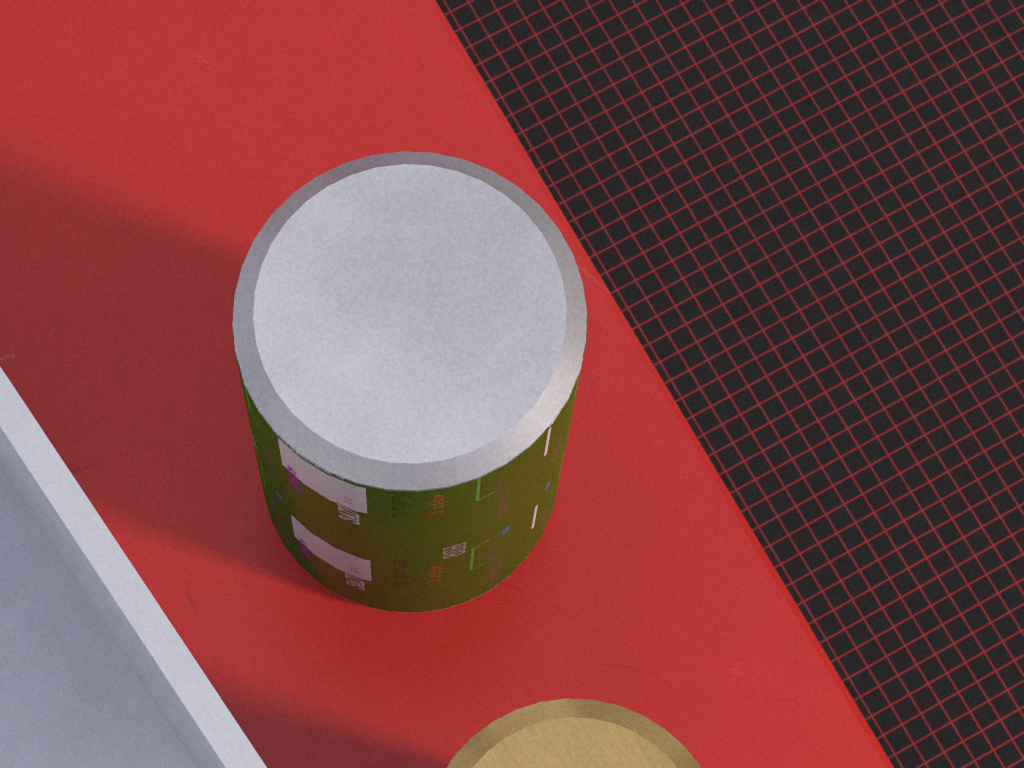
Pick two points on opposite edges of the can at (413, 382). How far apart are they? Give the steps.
Actual size ≈ 6.4 cm
Opposite edges: (235, 347), (571, 414)
Apparent size = sqrt((571 - 235)^2 + (414 - 347)^2) = 343 px
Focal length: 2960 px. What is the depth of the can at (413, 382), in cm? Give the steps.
Distance = focal length * actual size / apparent size = 2960 * 6.4 / 343 = 55.2 cm
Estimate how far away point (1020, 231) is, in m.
1.64
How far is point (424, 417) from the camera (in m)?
0.54
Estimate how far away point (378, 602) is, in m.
0.65
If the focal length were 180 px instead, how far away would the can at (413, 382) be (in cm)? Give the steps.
Distance = focal length * actual size / apparent size = 180 * 6.4 / 343 = 3.4 cm
